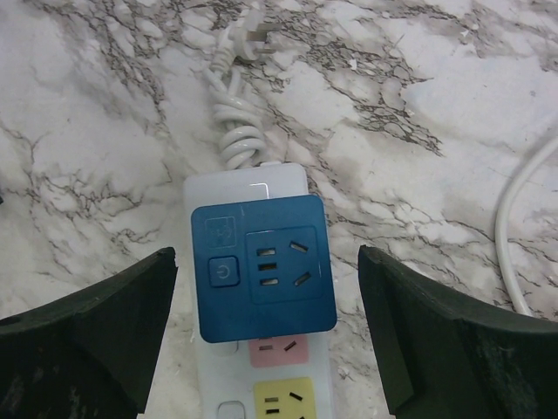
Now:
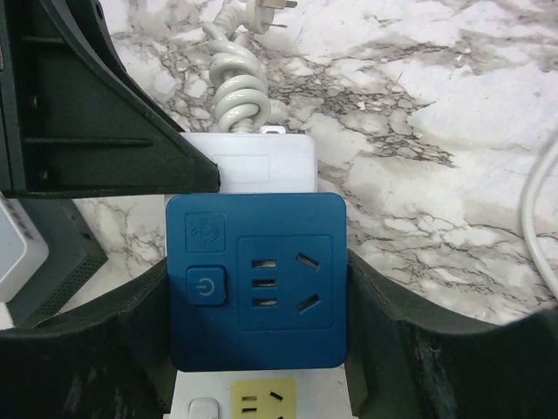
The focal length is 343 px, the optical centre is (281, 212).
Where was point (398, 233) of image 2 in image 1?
[373, 219]
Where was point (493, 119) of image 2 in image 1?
[487, 111]
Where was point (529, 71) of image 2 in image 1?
[530, 65]
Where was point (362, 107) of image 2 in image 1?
[353, 67]
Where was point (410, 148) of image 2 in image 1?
[399, 126]
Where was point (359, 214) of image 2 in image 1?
[334, 191]
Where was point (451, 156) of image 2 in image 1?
[439, 143]
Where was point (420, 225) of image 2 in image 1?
[397, 213]
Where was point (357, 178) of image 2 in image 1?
[336, 149]
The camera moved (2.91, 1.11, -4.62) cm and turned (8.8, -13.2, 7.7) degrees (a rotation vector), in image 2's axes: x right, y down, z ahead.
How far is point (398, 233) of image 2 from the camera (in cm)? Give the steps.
Match in image 1: (373, 219)
Lens distortion: small
Without the rotation = (373, 219) rotated by (-8.8, 13.2, -7.7) degrees = (471, 256)
Parallax in x = 471 - 398 = 73 px
Pixels from centre = 471 - 281 = 190 px
Depth = (focal length * move right - pixels from centre * move ahead) / parallax = (343 * 2.91 - 190 * (-4.62)) / 73 = (998.13 - (-877.8)) / 73 = 1875.93 / 73 = 25.7 cm
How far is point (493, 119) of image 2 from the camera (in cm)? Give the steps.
Match in image 1: (487, 111)
Lens distortion: small
Without the rotation = (487, 111) rotated by (-8.8, 13.2, -7.7) degrees = (586, 118)
Parallax in x = 586 - 493 = 93 px
Pixels from centre = 586 - 281 = 305 px
Depth = (focal length * move right - pixels from centre * move ahead) / parallax = (343 * 2.91 - 305 * (-4.62)) / 93 = (998.13 - (-1409.1)) / 93 = 2407.23 / 93 = 25.9 cm
